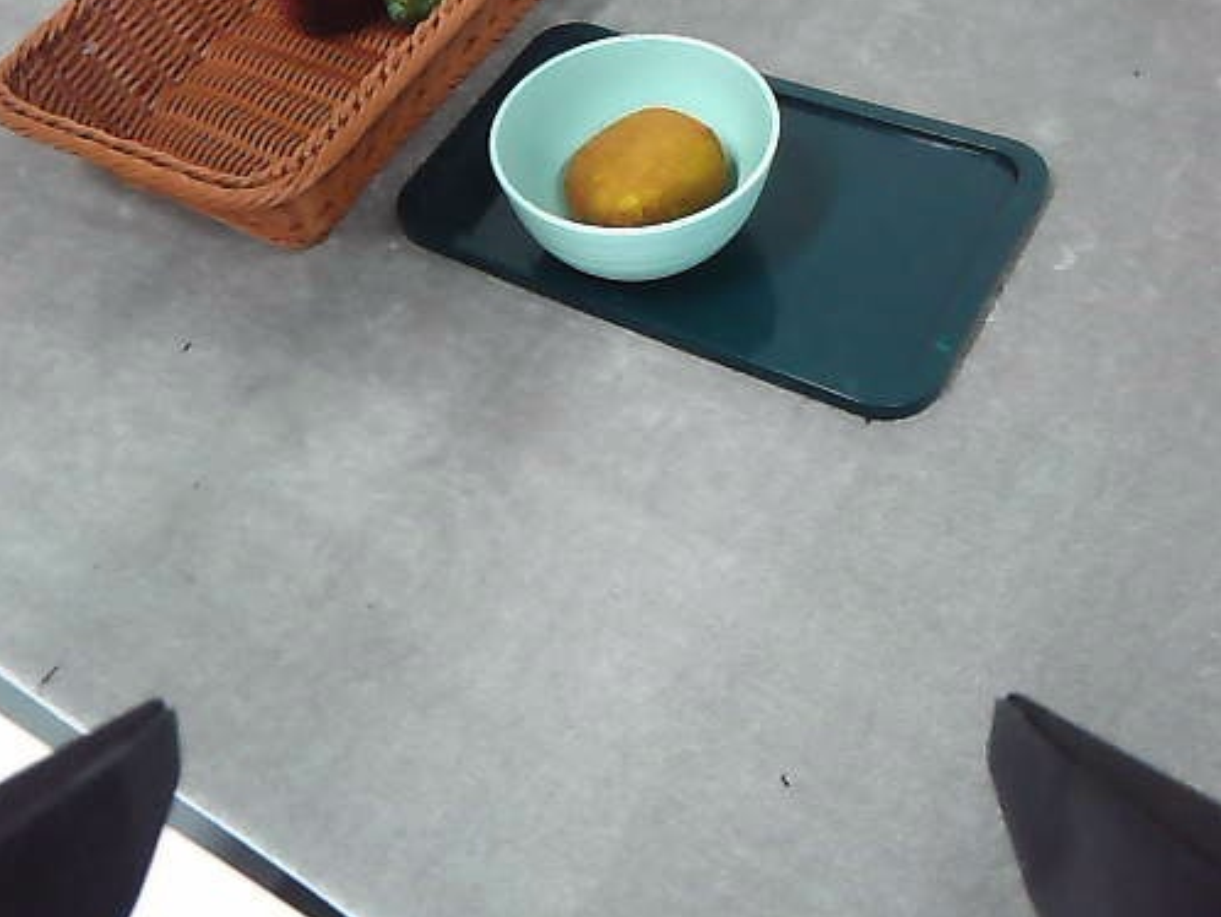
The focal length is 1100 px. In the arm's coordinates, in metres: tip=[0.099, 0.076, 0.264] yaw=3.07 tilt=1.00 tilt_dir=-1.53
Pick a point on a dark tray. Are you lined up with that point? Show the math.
Dark tray: at (883, 253)
Where the gripper would land if lowered vertically: below the picture
Offset right in the picture ≈ 0.091 m
Offset up in the picture ≈ 0.308 m
Picture right, in the arm's axes = (cos(yaw), sin(yaw)) = (cos(3.07), sin(3.07)) = (-0.997, 0.072)
Picture up, in the arm's axes = (-sin(yaw), cos(yaw)) = (-0.072, -0.997)
Move = offset right × picture right + offset up × picture up = 0.091 × (-0.997, 0.072) + 0.308 × (-0.072, -0.997) = (-0.113, -0.301) m
Goal = tip + move = (0.099, 0.076) + (-0.113, -0.301) = (-0.014, -0.225) m
Distance to move = √((-0.113)² + (-0.301)²) = 0.322 m
Lined up (within 0.02 m)? 0.322 ≥ 0.02, so no
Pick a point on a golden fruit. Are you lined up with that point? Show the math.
Golden fruit: at (650, 167)
Where the gripper would land if lowered vertically: below the picture
Offset right in the picture ≈ -0.004 m
Offset up in the picture ≈ 0.325 m
Picture right, in the arm's axes = (cos(yaw), sin(yaw)) = (cos(3.07), sin(3.07)) = (-0.997, 0.072)
Picture up, in the arm's axes = (-sin(yaw), cos(yaw)) = (-0.072, -0.997)
Move = offset right × picture right + offset up × picture up = -0.004 × (-0.997, 0.072) + 0.325 × (-0.072, -0.997) = (-0.019, -0.324) m
Goal = tip + move = (0.099, 0.076) + (-0.019, -0.324) = (0.080, -0.248) m
Distance to move = √((-0.019)² + (-0.324)²) = 0.325 m
Lined up (within 0.02 m)? 0.325 ≥ 0.02, so no
